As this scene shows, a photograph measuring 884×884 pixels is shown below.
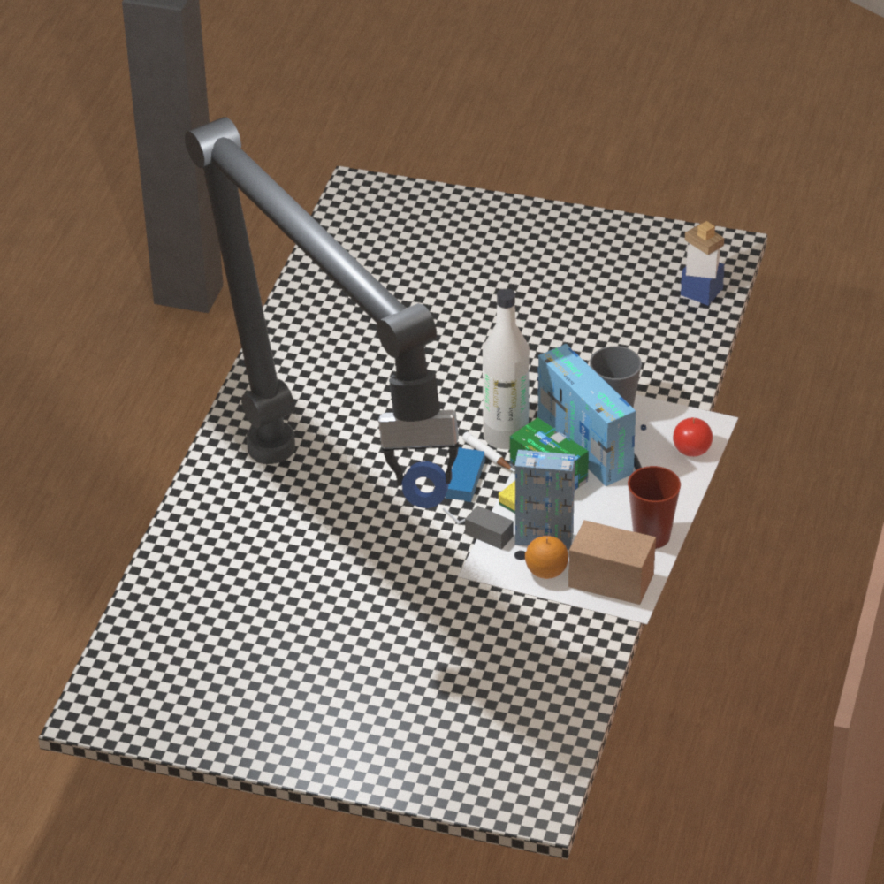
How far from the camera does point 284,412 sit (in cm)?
466.7

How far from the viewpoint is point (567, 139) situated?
6.716m

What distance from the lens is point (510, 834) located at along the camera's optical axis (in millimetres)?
4119

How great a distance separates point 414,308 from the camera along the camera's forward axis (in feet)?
13.695

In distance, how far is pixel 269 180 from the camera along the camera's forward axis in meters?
4.357

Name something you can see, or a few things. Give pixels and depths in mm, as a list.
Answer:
- cube [705,231]: 4929 mm

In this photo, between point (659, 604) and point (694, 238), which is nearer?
point (694, 238)

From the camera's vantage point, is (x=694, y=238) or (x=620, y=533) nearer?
(x=620, y=533)

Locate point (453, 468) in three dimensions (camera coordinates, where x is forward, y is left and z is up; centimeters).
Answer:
(467.2, -2.0, -4.3)

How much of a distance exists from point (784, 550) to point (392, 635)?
4.805ft

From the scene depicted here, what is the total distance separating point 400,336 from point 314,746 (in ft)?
2.072

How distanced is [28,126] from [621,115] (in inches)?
55.62

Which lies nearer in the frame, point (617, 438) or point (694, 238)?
point (617, 438)

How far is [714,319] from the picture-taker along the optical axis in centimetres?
498.2

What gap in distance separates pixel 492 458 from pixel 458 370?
0.246 m

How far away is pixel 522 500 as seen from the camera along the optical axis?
14.751ft

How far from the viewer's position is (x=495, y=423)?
4705mm

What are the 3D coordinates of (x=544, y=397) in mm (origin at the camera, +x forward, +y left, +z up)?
(4736, -171, 74)
